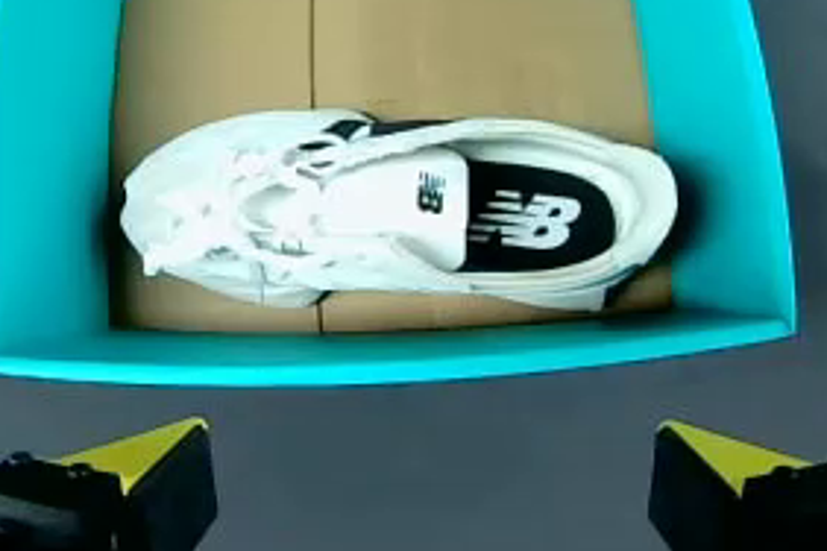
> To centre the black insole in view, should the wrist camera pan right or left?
Right.
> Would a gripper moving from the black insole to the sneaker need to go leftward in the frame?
Yes.
